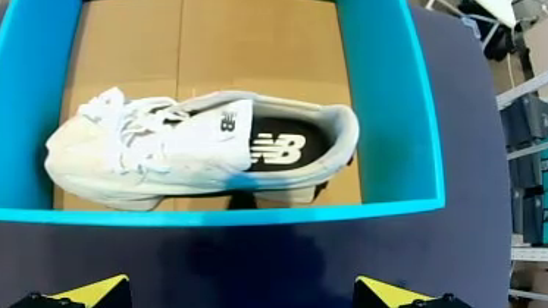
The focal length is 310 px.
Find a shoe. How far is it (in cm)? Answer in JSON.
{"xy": [193, 144], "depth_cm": 22.0}
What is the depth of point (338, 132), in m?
0.24
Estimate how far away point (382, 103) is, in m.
0.29
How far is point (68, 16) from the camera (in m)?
0.31
